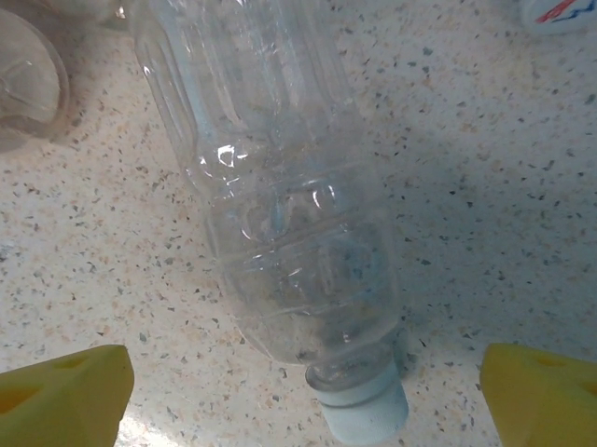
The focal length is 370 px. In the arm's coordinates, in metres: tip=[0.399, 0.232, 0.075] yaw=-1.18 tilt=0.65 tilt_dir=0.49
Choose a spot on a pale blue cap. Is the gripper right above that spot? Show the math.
Pale blue cap: at (365, 408)
Going straight down, the gripper lands at: (309, 352)
Error right in the image ≈ 0.016 m
Error up in the image ≈ -0.019 m
Image right, in the arm's axes = (cos(yaw), sin(yaw)) = (cos(-1.18), sin(-1.18)) = (0.381, -0.925)
Image up, in the arm's axes = (-sin(yaw), cos(yaw)) = (0.925, 0.381)
Move = error right × image right + error up × image up = 0.016 × (0.381, -0.925) + (-0.019) × (0.925, 0.381) = (-0.011, -0.022) m
Target = tip + move = (0.399, 0.232) + (-0.011, -0.022) = (0.388, 0.210) m
Length of the move = √((-0.011)² + (-0.022)²) = 0.025 m
Lined up (within 0.02 m)? 0.025 ≥ 0.02, so no
